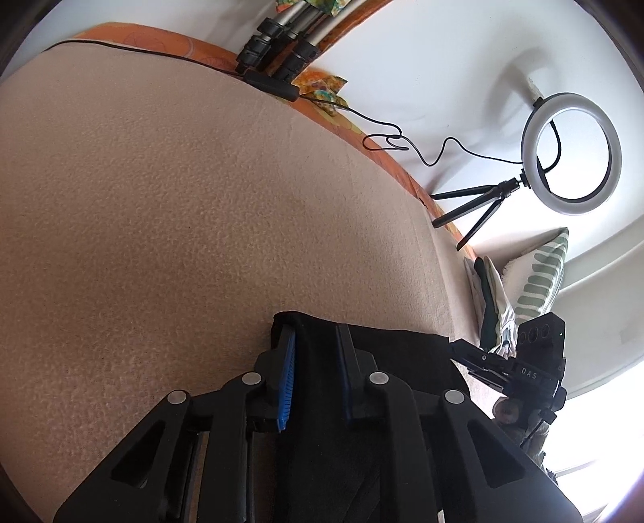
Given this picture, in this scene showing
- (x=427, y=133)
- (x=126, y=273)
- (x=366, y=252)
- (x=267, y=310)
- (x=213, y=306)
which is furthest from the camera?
(x=427, y=133)

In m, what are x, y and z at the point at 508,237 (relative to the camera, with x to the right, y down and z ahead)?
(0.666, -0.102, 0.669)

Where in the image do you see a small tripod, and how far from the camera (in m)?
(497, 192), 0.377 m

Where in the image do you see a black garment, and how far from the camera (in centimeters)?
[395, 353], 17.8 centimeters

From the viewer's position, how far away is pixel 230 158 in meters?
0.16

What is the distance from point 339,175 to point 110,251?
225mm

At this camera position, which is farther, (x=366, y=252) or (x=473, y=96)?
(x=473, y=96)

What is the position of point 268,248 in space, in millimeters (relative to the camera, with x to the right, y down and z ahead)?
(-31, -12, 154)

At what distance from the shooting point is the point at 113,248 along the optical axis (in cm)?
9.0

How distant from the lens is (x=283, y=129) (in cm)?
22.0

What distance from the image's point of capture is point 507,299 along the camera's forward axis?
16.94 inches

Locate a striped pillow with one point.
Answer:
(539, 277)

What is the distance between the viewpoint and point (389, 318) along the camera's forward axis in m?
0.21

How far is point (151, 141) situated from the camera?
121mm

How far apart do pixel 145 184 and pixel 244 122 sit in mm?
117

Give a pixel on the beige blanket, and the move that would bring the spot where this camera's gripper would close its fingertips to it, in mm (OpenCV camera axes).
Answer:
[181,209], offset (-77, -67, -8)

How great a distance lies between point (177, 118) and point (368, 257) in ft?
0.67

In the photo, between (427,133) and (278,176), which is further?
(427,133)

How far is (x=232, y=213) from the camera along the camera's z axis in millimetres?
146

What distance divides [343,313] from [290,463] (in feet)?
0.36

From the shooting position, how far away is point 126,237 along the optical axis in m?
0.10
